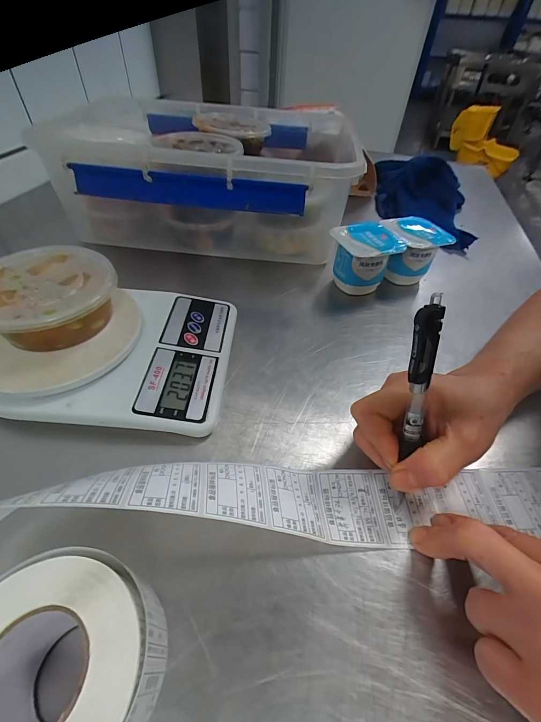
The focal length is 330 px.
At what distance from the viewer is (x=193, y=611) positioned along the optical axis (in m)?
0.185

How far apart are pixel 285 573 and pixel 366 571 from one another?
1.98 inches

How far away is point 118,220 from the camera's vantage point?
0.412m

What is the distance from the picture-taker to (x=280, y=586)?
194 millimetres

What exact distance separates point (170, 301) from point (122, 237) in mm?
175

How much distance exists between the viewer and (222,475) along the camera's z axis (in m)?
0.213

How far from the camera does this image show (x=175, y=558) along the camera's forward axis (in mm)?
200

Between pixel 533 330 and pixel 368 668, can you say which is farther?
pixel 533 330

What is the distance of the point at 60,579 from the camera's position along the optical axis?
14.7 centimetres

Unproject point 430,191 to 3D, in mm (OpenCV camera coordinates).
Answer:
(279, -294, 570)

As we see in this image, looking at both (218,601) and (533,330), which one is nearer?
(218,601)

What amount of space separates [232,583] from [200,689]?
0.046 meters

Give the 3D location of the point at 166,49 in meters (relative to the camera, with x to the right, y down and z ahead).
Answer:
(-0.243, -0.729, 0.767)

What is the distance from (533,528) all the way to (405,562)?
3.75 inches

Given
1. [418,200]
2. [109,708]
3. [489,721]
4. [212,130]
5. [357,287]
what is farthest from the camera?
[418,200]

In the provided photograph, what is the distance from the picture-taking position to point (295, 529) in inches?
7.77

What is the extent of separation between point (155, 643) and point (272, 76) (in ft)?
7.102

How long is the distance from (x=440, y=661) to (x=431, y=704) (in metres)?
0.019

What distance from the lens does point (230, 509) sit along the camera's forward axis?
0.188 metres

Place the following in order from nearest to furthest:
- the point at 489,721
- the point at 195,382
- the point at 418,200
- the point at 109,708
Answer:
the point at 109,708 < the point at 489,721 < the point at 195,382 < the point at 418,200

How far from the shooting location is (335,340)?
0.336 metres

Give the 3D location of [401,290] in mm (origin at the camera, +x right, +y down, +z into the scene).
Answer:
(163, -87, 408)
